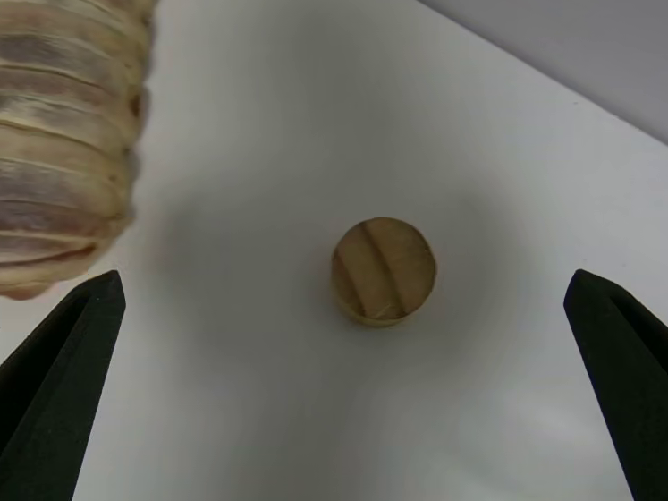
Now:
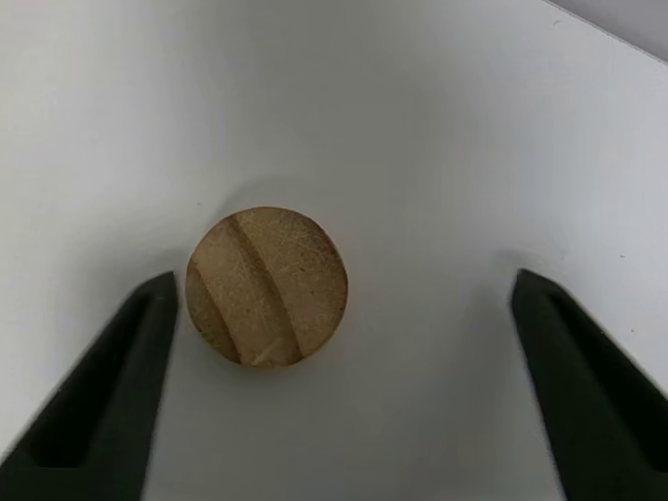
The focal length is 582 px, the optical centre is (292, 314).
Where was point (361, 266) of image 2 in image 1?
[438, 261]
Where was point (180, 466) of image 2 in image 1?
[308, 392]
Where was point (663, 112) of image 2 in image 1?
[650, 166]
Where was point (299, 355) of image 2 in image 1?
[403, 313]
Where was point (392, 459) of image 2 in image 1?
[455, 394]
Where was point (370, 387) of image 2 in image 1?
[442, 344]
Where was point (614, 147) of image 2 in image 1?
[616, 188]
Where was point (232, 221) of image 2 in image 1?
[362, 226]
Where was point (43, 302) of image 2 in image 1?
[217, 276]
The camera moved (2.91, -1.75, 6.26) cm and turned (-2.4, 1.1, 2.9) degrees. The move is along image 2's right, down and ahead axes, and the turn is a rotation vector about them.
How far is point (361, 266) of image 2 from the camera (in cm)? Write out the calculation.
Same point in image 1: (438, 261)
Lens distortion: small
With the camera's turn undone = (438, 261) rotated by (2.4, -1.1, -2.9) degrees = (423, 230)
Shift in x = 423 - 361 = 62 px
Pixels from centre = 423 - 292 = 131 px
Depth = (focal length · move right - pixels from centre · move ahead) / shift = (582 · 2.91 - 131 · 6.26) / 62 = (1693.62 - 820.06) / 62 = 873.56 / 62 = 14.1 cm
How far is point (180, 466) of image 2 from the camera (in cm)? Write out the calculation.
Same point in image 1: (308, 392)
Lens distortion: small
With the camera's turn undone = (308, 392) rotated by (2.4, -1.1, -2.9) degrees = (300, 367)
Shift in x = 300 - 180 = 120 px
Pixels from centre = 300 - 292 = 8 px
Depth = (focal length · move right - pixels from centre · move ahead) / shift = (582 · 2.91 - 8 · 6.26) / 120 = (1693.62 - 50.08) / 120 = 1643.54 / 120 = 13.7 cm
